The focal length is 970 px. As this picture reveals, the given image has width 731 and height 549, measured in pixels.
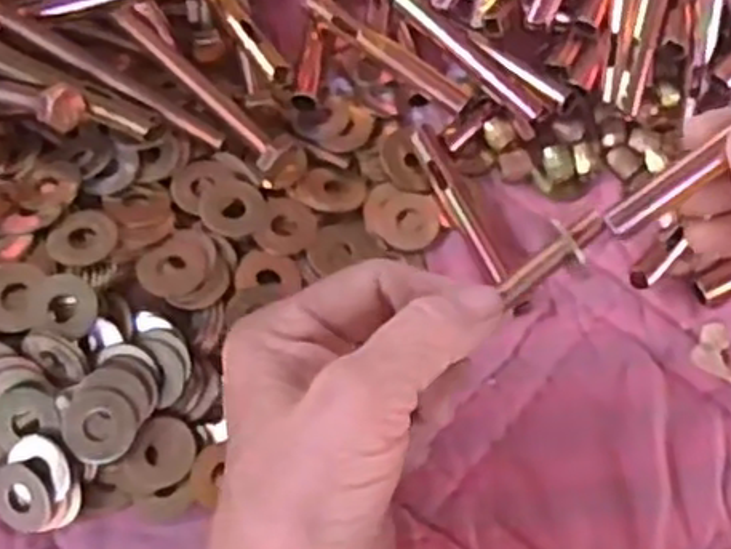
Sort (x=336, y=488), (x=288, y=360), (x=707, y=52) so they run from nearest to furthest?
(x=336, y=488) < (x=288, y=360) < (x=707, y=52)

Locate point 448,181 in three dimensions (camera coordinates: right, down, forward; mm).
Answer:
(34, -37, 382)

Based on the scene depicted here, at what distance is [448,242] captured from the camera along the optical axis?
38.5 centimetres

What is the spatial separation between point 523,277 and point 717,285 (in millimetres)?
107

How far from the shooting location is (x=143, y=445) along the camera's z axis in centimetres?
34.9

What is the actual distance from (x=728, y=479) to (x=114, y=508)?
0.717 feet

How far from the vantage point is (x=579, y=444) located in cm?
34.0

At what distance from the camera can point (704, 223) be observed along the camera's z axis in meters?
0.296

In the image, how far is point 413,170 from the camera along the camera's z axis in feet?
1.295

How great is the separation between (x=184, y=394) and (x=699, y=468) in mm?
187

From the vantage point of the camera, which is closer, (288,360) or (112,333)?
(288,360)

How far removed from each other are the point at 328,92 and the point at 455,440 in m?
0.160

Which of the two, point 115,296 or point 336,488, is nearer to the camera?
point 336,488

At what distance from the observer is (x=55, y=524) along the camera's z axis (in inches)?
13.58

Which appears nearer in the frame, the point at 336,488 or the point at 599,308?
the point at 336,488

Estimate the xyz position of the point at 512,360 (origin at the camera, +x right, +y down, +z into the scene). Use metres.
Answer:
(0.057, 0.033, 0.366)

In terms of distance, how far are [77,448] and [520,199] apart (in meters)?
0.192

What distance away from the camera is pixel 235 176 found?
15.30 inches

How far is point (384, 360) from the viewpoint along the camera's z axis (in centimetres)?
26.0

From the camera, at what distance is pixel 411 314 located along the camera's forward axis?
0.886ft

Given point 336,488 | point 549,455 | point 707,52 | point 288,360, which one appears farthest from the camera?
point 707,52

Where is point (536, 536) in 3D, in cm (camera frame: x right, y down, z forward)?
(6.0, 9.2, 33.6)

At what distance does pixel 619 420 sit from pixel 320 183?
0.150 metres
